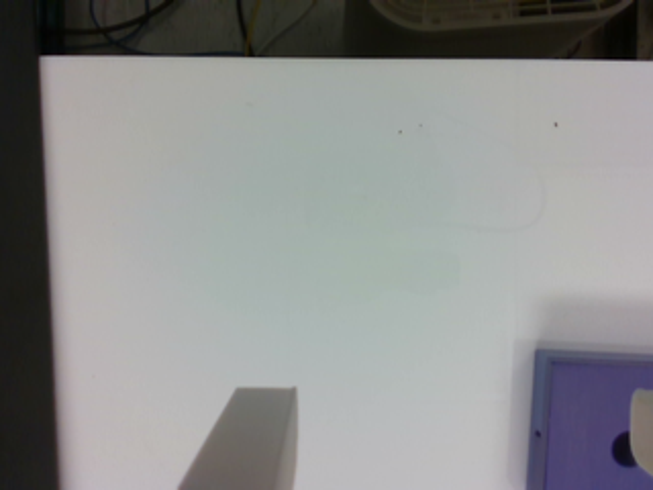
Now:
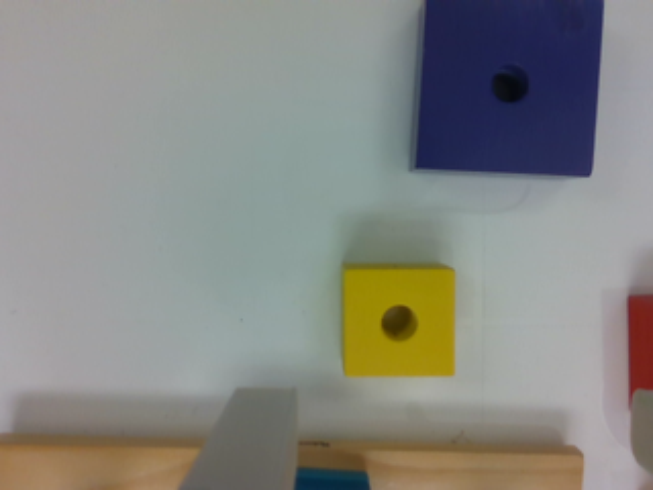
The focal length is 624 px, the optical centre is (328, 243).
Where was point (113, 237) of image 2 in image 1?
out of view
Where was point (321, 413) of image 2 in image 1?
out of view
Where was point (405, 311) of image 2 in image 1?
out of view
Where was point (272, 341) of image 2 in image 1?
out of view
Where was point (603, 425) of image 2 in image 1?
out of view
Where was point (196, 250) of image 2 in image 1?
out of view
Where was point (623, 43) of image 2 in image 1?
out of view
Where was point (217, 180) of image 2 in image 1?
out of view
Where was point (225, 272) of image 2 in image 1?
out of view
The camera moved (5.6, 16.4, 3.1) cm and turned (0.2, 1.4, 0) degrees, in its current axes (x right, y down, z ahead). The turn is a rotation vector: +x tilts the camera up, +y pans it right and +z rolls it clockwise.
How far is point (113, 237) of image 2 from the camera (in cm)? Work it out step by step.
In image 1: out of view, so can't triangulate
Depth ≈ 28.7 cm
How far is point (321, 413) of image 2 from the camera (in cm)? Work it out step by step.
In image 1: out of view, so can't triangulate
Depth ≈ 29.1 cm
